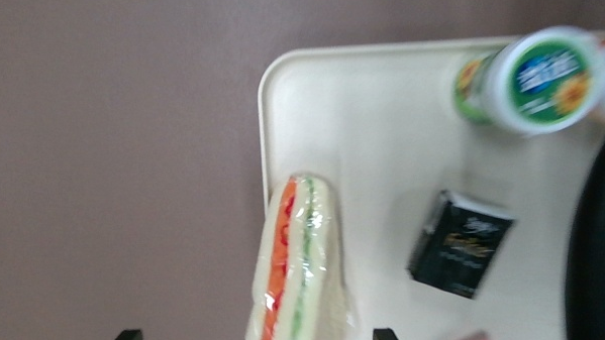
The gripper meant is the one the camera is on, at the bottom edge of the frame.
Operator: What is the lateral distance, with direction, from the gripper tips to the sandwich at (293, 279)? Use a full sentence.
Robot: Lining my fingers up with the sandwich at (293, 279) takes a sideways move of 0.014 meters right.
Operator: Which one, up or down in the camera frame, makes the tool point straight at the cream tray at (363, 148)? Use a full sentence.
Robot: In the camera picture, the jaws need to travel toward the cream tray at (363, 148) by going up.
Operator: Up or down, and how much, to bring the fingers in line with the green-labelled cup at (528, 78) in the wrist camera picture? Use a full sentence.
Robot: Aligning the fingers with the green-labelled cup at (528, 78), as seen in the wrist camera, takes a vertical move of 0.111 meters up.
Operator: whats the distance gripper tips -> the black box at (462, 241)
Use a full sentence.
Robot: Distance from the claw tips to the black box at (462, 241) is estimated at 0.196 meters.
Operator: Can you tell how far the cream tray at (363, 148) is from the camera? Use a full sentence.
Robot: The scene depth at the cream tray at (363, 148) is 0.307 meters.
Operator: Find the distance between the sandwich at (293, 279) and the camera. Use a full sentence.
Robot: In camera coordinates, the sandwich at (293, 279) has a depth of 0.286 meters.
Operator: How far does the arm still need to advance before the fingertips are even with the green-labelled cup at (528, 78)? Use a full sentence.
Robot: In the pointing direction, the distance still to close between the jaws and the green-labelled cup at (528, 78) is 0.069 meters.
